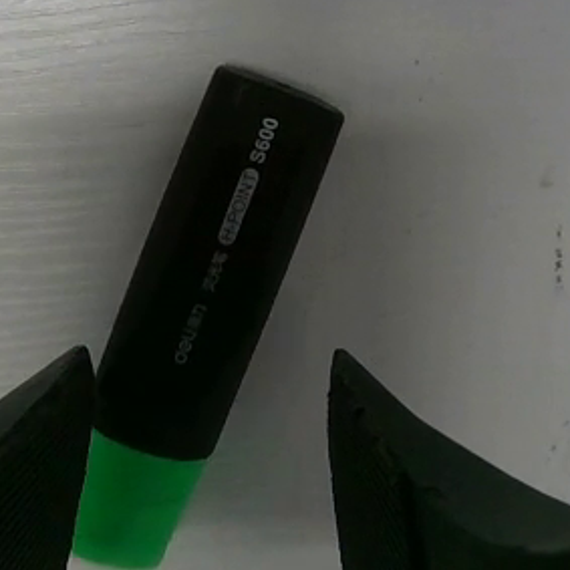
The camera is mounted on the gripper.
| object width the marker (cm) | 2.5 |
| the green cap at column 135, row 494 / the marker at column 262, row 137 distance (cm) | 7.4 |
